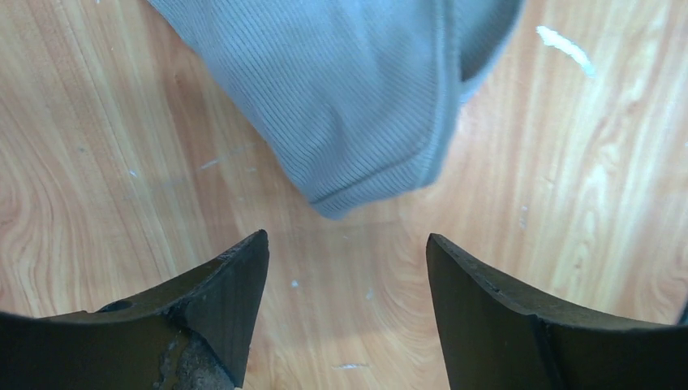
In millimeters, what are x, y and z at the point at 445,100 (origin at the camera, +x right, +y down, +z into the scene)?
(31, -32, 113)

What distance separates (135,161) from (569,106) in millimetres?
188

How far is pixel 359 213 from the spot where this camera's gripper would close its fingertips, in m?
0.020

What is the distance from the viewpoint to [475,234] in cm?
17.8

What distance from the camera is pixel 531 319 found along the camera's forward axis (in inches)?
2.59

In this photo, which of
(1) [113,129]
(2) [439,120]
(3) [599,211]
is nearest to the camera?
(2) [439,120]

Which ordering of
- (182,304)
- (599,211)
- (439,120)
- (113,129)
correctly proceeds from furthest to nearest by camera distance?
(599,211) > (113,129) > (439,120) > (182,304)

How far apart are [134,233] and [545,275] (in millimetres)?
212

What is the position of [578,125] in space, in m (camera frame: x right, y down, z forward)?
(0.104, -0.033, 0.158)

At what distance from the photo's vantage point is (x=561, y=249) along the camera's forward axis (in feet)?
0.619

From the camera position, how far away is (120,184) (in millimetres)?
147

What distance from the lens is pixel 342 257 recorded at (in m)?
0.176

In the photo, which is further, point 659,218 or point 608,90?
point 659,218

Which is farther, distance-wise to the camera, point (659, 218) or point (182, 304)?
point (659, 218)

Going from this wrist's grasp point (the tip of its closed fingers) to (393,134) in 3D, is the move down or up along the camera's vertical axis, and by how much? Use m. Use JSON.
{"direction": "up", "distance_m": 0.039}

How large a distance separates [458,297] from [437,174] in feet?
0.141

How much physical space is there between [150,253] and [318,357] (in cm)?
10.8

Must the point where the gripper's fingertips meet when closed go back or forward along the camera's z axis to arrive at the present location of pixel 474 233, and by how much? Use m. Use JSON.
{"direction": "forward", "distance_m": 0.028}

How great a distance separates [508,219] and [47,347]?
0.583 ft

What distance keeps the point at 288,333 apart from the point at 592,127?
18.4cm

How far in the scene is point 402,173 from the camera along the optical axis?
0.395 feet

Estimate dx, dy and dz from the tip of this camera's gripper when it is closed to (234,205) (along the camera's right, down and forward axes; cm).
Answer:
(-5.1, -1.4, 0.8)

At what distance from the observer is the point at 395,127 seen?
116mm

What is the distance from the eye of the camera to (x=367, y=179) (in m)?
0.124

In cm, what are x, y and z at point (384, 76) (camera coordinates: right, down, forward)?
(1.2, -4.2, 12.0)

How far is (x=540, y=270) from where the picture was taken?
19.3 centimetres

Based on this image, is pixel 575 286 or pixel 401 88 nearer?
pixel 401 88
